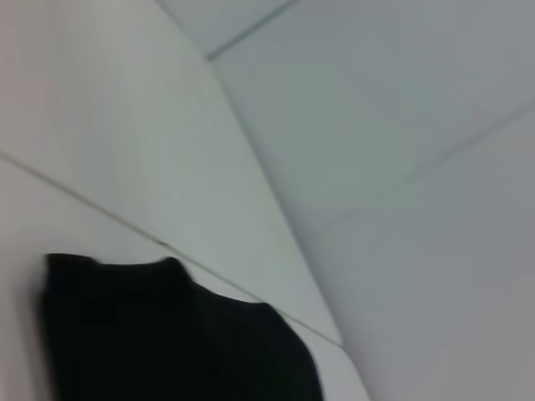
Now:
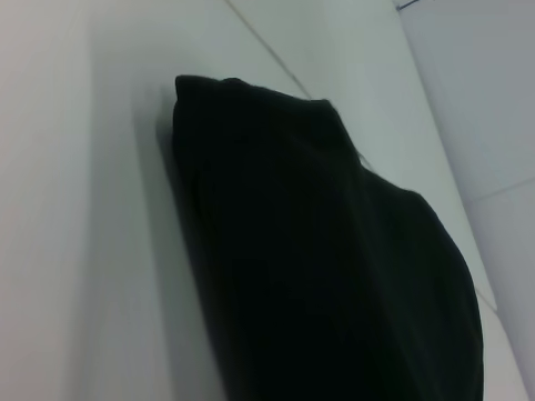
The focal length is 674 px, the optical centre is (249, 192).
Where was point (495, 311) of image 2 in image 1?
[340, 346]
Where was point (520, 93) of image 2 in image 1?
[331, 130]
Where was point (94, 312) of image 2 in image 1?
out of view
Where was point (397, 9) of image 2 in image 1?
[209, 59]
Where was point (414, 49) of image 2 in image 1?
[232, 97]
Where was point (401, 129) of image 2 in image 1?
[217, 192]
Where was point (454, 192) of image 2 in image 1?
[286, 234]
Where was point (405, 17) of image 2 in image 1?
[219, 67]
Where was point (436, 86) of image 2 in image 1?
[257, 131]
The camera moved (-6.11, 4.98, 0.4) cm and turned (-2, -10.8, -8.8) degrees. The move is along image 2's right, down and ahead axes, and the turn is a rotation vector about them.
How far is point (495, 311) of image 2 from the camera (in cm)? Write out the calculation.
Match in image 1: (340, 346)
Lens distortion: small
With the camera's turn undone = (340, 346) rotated by (2, 10.8, 8.8) degrees = (448, 350)
Parallax in x = 448 - 495 = -47 px
Pixels from centre = 448 - 249 = 199 px
Depth = (focal length × move right - pixels from centre × move ahead) / parallax = (674 × (-6.11) - 199 × 0.4) / (-47) = (-4118.14 - 79.6) / (-47) = -4197.74 / (-47) = 89.3 cm
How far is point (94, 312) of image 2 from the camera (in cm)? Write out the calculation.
Match in image 1: out of view, so can't triangulate
Depth ≈ 18.1 cm
